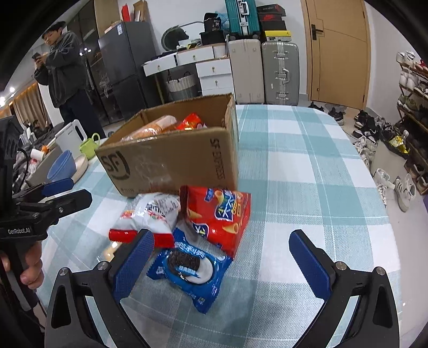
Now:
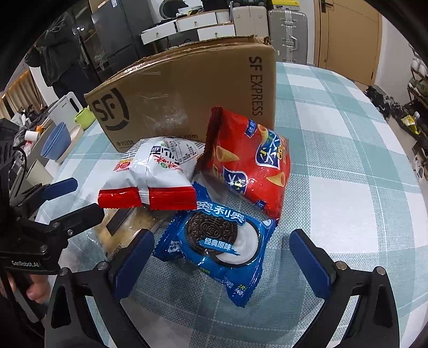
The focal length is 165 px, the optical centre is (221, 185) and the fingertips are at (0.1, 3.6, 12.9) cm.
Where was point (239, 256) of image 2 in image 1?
[199, 278]
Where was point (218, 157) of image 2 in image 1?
[188, 215]
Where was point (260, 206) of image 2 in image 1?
[218, 247]
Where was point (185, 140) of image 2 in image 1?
[170, 197]
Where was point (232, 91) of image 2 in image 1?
[201, 163]
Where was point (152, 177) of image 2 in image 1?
[146, 225]
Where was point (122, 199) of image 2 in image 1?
[126, 236]
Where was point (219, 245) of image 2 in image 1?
[188, 271]
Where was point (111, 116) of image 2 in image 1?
[116, 170]
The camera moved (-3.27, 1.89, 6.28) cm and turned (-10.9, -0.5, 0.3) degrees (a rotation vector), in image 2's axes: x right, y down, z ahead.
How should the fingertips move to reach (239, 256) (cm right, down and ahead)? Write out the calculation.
Match in image 1: (199, 278)
Lens distortion: too large to triangulate
Estimated depth ≈ 10.5 cm
Right of the camera ≈ 1.2 cm
Down from the camera ≈ 4.9 cm
From the fingertips = (right, down, depth) - fingertips = (1.2, 4.9, 10.5) - (0.1, 3.6, 12.9) = (1.1, 1.3, -2.4) cm
Between the fingers? maybe
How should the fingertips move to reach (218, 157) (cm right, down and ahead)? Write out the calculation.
Match in image 1: (188, 215)
Lens distortion: small
Without the rotation = (188, 215) rotated by (10.9, 0.5, -0.3) degrees = (190, 183)
Disparity in x = 190 - 218 = -28 px
Pixels from centre = 190 - 221 = -31 px
Depth = (focal length × move right - pixels from centre × move ahead) / disparity = (165 × (-3.27) - (-31) × 6.28) / (-28) = (-539.55 - (-194.68)) / (-28) = -344.87 / (-28) = 12.3 cm
Right of the camera = (x - centre x) × depth / focal length = (218 - 221) × 12.3 / 165 = -0.2 cm
Down from the camera = (y - centre y) × depth / focal length = (157 - 185) × 12.3 / 165 = -2.1 cm
From the fingertips = (right, down, depth) - fingertips = (-0.2, -2.1, 12.3) - (0.1, 3.6, 12.9) = (-0.3, -5.7, -0.6) cm
Between the fingers? no
